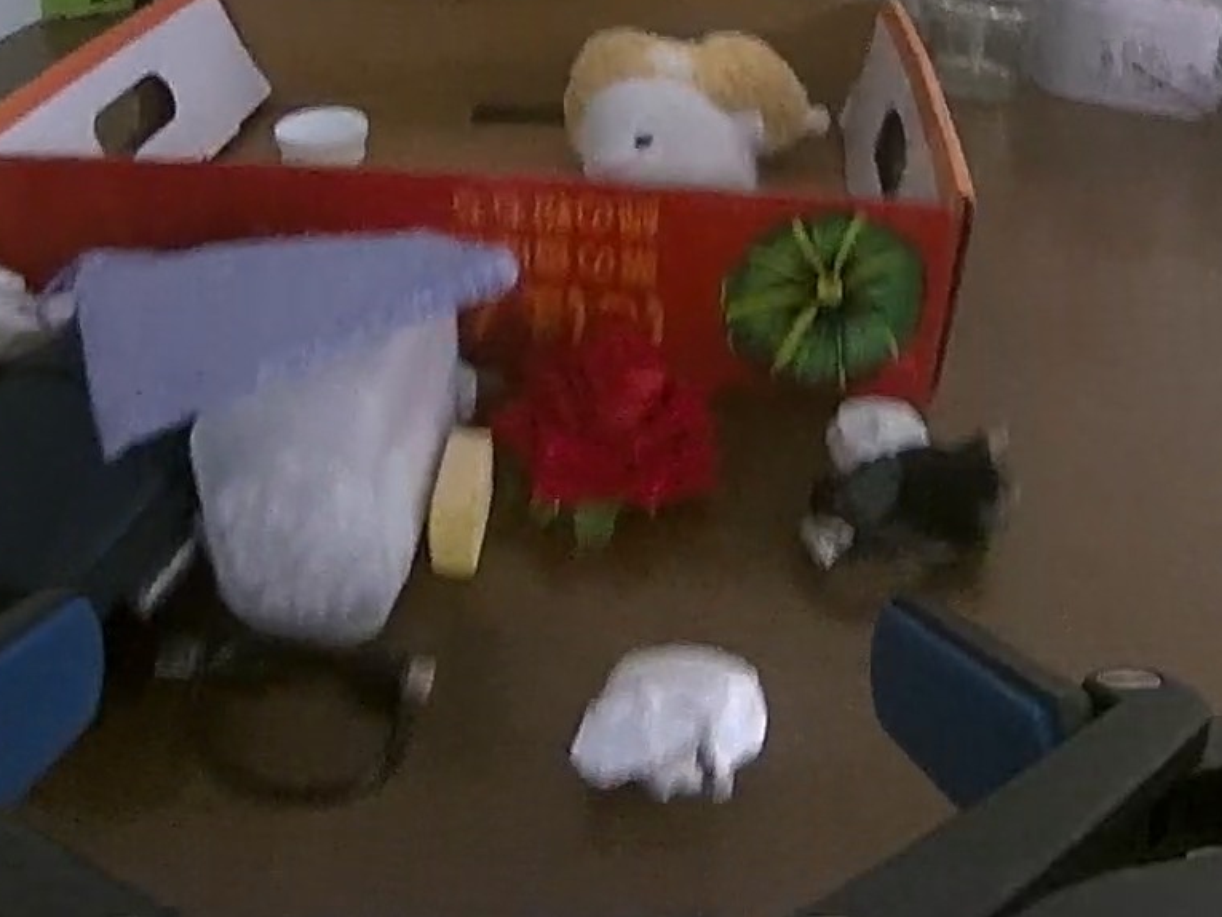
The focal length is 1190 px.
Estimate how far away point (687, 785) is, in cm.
22.6
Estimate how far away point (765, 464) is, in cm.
33.3
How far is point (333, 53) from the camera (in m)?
0.569
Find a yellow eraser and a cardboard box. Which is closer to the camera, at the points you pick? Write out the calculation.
Yellow eraser: pixel (456, 526), depth ≈ 29.1 cm
Cardboard box: pixel (820, 273), depth ≈ 32.9 cm
Depths: 29.1 < 32.9
Answer: yellow eraser
